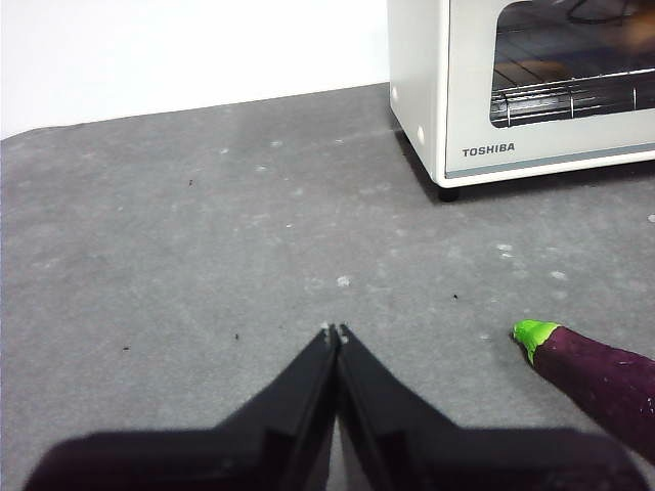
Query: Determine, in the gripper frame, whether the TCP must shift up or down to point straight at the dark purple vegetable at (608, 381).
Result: down
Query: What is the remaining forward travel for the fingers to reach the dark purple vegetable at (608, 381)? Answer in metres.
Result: 0.075 metres
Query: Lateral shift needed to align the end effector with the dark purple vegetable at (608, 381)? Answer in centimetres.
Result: right 12.5 centimetres
